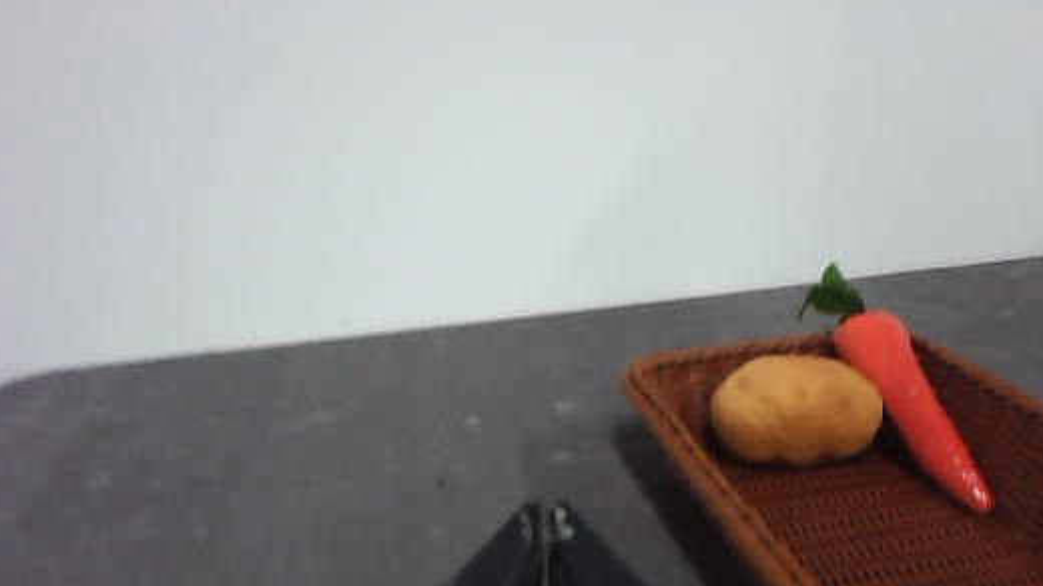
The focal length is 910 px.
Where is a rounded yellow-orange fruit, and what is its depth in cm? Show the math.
Location: (791, 408)
Edge pixels: (711, 410), (881, 410)
Apparent size = 881 - 711 = 170 px
Actual size ≈ 9.1 cm
Depth = focal length × actual size / apparent size = 910 × 9.1 / 170 = 48.7 cm
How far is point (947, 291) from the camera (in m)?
0.818
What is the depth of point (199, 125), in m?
0.689
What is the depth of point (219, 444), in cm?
60.3
